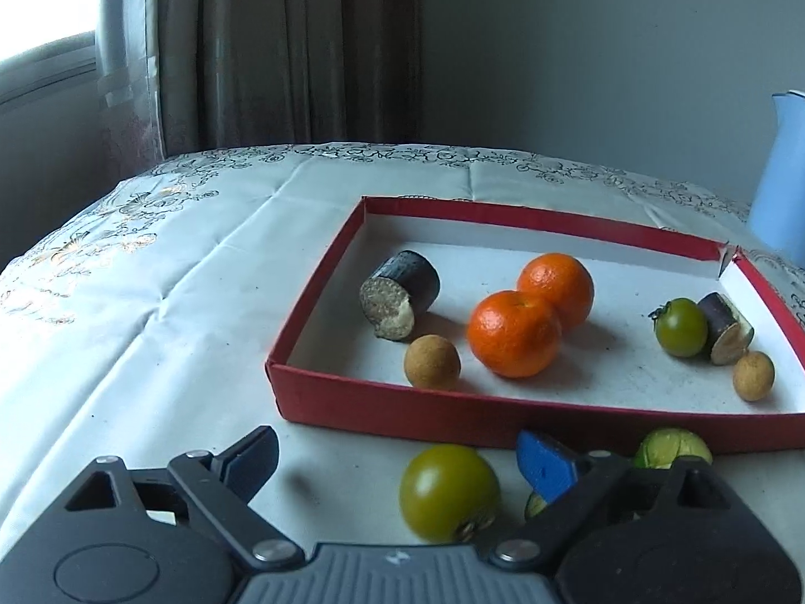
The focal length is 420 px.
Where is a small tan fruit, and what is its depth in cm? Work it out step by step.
Location: (432, 365)
Opposite edges: (404, 362), (460, 362)
Apparent size = 460 − 404 = 56 px
Real size ≈ 2.5 cm
Depth = focal length × real size / apparent size = 420 × 2.5 / 56 = 18.8 cm
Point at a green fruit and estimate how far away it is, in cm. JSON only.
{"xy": [667, 443], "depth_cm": 13.0}
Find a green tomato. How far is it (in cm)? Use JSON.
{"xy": [447, 488], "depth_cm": 12.3}
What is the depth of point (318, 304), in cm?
21.5
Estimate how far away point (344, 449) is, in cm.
16.6
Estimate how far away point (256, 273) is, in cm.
27.3
